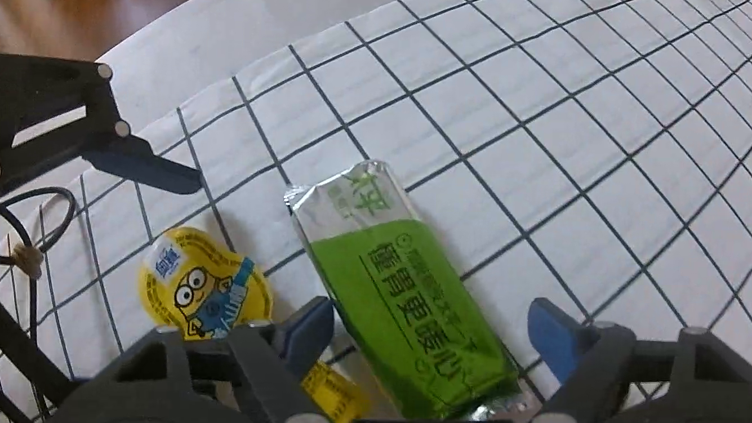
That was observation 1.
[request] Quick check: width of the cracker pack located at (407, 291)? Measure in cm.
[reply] 4.6cm
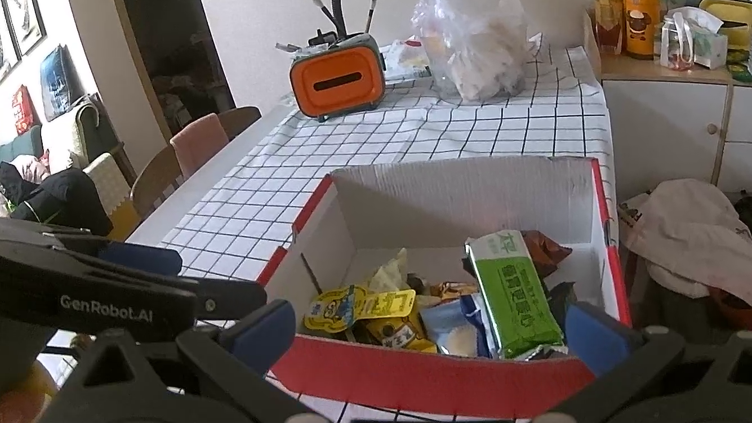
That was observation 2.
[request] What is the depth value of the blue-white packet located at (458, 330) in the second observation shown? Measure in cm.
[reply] 31.8cm
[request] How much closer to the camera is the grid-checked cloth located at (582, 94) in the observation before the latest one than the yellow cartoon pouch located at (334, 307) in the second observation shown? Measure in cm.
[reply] 14.2cm
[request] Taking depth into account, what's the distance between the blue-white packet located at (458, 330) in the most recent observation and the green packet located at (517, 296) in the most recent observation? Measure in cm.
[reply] 5.6cm
